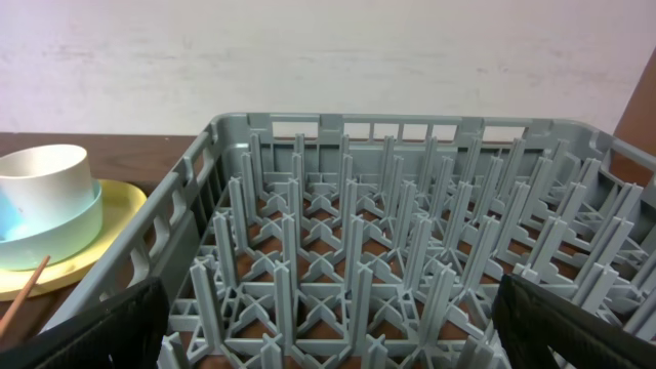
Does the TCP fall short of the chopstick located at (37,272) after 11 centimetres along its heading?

yep

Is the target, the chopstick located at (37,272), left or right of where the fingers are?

left

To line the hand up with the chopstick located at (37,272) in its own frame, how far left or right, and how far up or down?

24.6 centimetres to the left; 11.4 centimetres down

